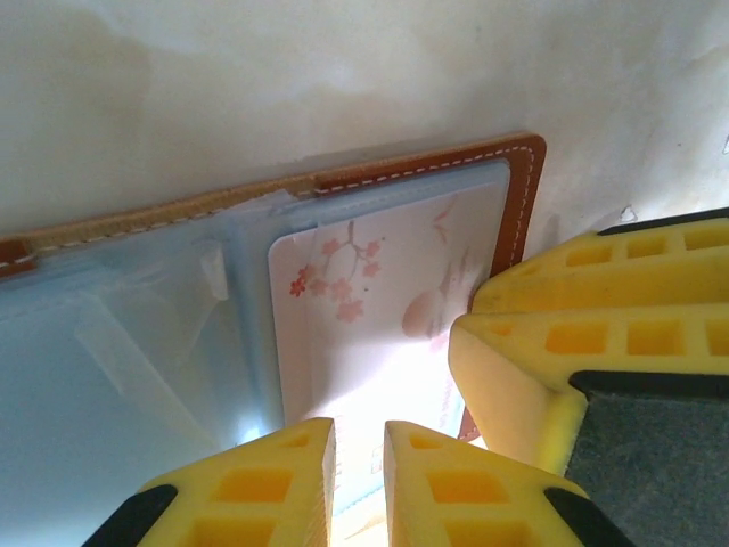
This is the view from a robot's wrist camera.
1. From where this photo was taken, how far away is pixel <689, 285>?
about 9.0 cm
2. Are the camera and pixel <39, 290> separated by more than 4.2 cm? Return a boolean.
true
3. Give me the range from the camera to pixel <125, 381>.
about 7.8 cm
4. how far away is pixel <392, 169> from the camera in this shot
about 8.6 cm
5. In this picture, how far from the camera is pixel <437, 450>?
about 7.5 cm
